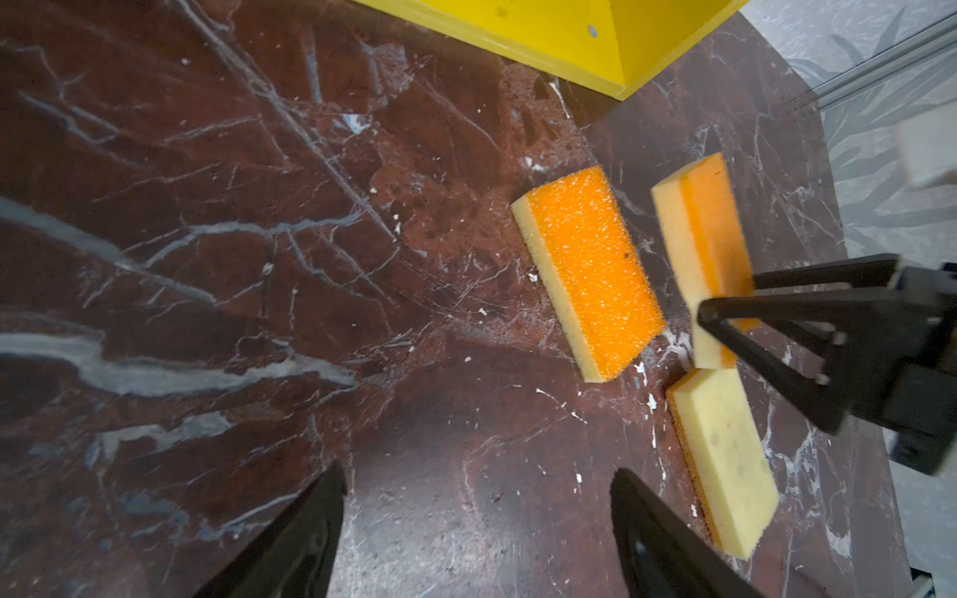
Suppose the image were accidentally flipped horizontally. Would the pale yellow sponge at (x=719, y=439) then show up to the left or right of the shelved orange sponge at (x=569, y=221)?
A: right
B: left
B

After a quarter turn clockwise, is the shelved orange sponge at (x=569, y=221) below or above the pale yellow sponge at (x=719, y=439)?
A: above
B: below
A

